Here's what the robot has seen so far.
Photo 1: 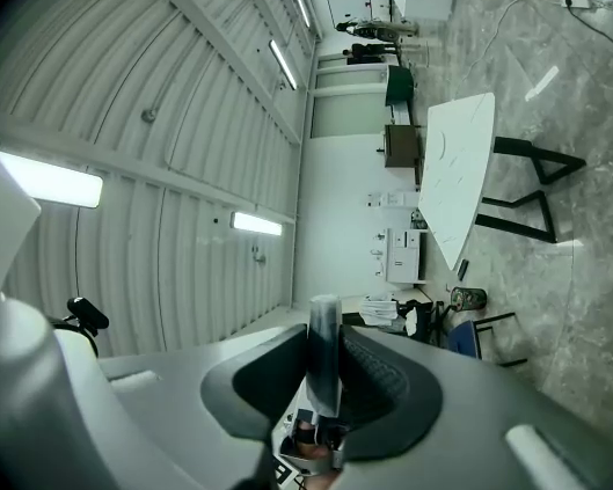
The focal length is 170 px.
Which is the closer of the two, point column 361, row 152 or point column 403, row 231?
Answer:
point column 403, row 231
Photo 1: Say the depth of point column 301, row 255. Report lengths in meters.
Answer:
4.21
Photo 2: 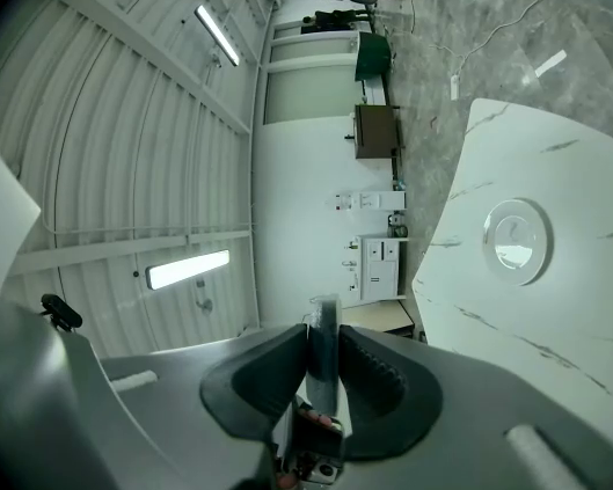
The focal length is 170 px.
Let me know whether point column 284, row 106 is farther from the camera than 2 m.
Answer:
Yes.
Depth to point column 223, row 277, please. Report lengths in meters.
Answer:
2.89
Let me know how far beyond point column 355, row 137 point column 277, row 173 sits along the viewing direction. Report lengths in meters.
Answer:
0.64
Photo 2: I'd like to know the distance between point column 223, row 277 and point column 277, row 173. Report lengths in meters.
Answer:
2.17
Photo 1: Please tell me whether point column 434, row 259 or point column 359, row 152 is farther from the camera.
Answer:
point column 359, row 152
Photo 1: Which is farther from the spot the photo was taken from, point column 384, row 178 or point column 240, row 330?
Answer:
point column 384, row 178
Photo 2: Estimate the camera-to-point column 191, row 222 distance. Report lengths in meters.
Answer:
2.21
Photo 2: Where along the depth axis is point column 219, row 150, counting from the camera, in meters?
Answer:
2.65
